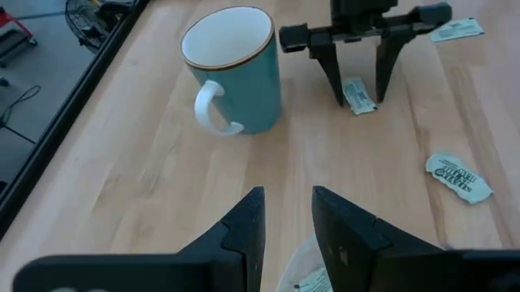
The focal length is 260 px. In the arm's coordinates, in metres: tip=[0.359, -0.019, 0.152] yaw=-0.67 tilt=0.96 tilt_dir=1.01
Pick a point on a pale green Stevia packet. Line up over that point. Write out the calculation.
Pale green Stevia packet: at (461, 179)
Spot straight below the gripper: (302, 267)
Gap right in the picture ≈ 0.158 m
Gap up in the picture ≈ 0.070 m
Picture right, in the arm's axes = (cos(yaw), sin(yaw)) = (cos(-0.67), sin(-0.67)) = (0.784, -0.621)
Picture up, in the arm's axes = (-sin(yaw), cos(yaw)) = (0.621, 0.784)
Move = gap right × picture right + gap up × picture up = 0.158 × (0.784, -0.621) + 0.070 × (0.621, 0.784) = (0.167, -0.043) m
Goal = tip + move = (0.359, -0.019) + (0.167, -0.043) = (0.526, -0.062) m
Length of the move = √(0.167² + (-0.043)²) = 0.172 m
Lined up before the move (within 0.02 m)? 0.172 ≥ 0.02, so no
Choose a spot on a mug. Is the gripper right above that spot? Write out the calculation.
Mug: at (228, 49)
Spot straight below the gripper: (302, 267)
Gap right in the picture ≈ -0.047 m
Gap up in the picture ≈ 0.166 m
Picture right, in the arm's axes = (cos(yaw), sin(yaw)) = (cos(-0.67), sin(-0.67)) = (0.784, -0.621)
Picture up, in the arm's axes = (-sin(yaw), cos(yaw)) = (0.621, 0.784)
Move = gap right × picture right + gap up × picture up = -0.047 × (0.784, -0.621) + 0.166 × (0.621, 0.784) = (0.066, 0.159) m
Goal = tip + move = (0.359, -0.019) + (0.066, 0.159) = (0.425, 0.140) m
Length of the move = √(0.066² + 0.159²) = 0.172 m
Lined up (within 0.02 m)? 0.172 ≥ 0.02, so no
